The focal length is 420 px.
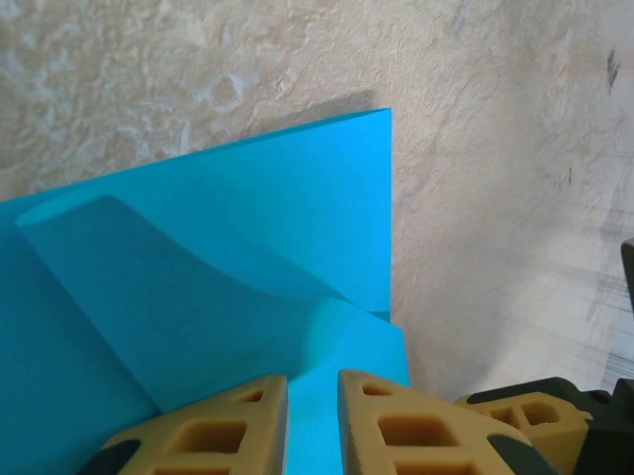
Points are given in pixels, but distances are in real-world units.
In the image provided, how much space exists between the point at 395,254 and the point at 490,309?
91mm

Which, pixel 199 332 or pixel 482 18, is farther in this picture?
pixel 482 18

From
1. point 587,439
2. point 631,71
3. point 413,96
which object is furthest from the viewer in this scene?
point 631,71

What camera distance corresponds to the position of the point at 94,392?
0.205ft

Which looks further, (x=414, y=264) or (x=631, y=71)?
(x=631, y=71)

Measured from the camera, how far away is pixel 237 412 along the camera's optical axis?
0.072 metres

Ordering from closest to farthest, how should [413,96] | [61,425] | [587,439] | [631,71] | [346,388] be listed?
1. [61,425]
2. [346,388]
3. [413,96]
4. [587,439]
5. [631,71]

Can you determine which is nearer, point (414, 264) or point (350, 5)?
point (350, 5)

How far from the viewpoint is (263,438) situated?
0.064 meters

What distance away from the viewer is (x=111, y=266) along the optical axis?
0.061 m

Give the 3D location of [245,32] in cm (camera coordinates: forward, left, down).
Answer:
(6.9, 1.2, -3.4)

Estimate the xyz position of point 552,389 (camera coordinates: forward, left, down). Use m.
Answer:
(0.152, -0.086, 0.055)

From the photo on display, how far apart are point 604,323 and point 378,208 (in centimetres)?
48.8

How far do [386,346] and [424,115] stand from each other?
0.216 feet

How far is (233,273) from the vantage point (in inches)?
3.07

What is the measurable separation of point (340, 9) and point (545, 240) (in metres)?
0.189

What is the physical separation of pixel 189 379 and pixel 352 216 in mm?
50

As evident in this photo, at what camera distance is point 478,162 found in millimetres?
143

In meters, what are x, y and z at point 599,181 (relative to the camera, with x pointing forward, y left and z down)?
(0.287, -0.194, -0.039)

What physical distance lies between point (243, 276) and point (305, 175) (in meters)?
0.024

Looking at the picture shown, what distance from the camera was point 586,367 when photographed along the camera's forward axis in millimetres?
442

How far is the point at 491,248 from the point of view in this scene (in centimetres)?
17.0

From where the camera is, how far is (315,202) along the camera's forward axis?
0.089 m
